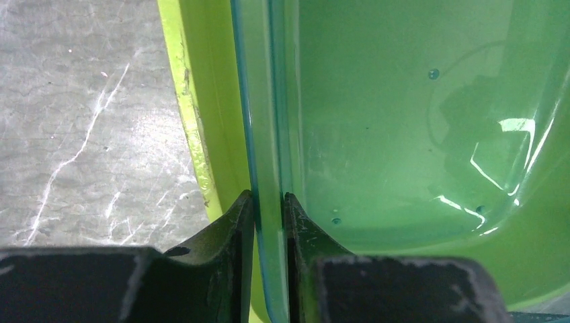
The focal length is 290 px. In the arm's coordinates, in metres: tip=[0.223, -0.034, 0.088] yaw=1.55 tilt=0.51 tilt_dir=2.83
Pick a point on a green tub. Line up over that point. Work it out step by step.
Green tub: pixel (406, 93)
Spot straight below the gripper: (260, 147)
Error right in the picture: about 0.107 m
Error up in the picture: about 0.039 m
Picture right, in the arm's axes = (cos(yaw), sin(yaw)) = (cos(1.55), sin(1.55)) = (0.021, 1.000)
Picture up, in the arm's axes = (-sin(yaw), cos(yaw)) = (-1.000, 0.021)
Move = error right * picture right + error up * picture up = 0.107 * (0.021, 1.000) + 0.039 * (-1.000, 0.021) = (-0.037, 0.108) m
New position = tip + move = (0.223, -0.034) + (-0.037, 0.108) = (0.186, 0.074) m
Distance to move = sqrt((-0.037)^2 + 0.108^2) = 0.114 m
Lined up before the move (within 0.02 m)? 0.114 >= 0.02, so no
